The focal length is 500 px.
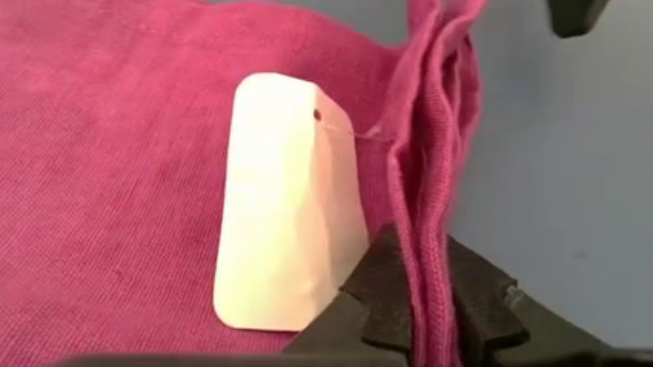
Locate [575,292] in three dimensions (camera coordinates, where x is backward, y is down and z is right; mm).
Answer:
(-126, 28, 65)

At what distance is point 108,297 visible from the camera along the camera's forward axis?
3.87 inches

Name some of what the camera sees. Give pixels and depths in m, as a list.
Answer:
- white tag (288, 208): 0.117 m

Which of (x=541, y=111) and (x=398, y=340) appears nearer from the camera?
(x=398, y=340)

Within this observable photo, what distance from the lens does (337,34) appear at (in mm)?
150

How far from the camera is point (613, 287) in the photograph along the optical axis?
13.0 cm

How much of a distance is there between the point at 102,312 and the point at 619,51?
22.3 centimetres

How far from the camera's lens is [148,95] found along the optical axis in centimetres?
12.7

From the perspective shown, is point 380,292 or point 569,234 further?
point 569,234

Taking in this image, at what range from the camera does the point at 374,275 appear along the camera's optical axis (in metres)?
0.077

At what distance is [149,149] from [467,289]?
0.081 m

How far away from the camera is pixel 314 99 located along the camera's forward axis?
0.434 feet

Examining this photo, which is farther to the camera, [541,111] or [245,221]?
[541,111]

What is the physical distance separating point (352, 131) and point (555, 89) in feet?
0.304

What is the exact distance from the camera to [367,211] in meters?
0.122

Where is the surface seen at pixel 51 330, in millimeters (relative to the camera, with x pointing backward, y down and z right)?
(-92, 26, -48)

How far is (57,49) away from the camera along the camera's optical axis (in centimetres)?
12.6

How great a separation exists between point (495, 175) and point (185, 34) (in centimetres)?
9.7
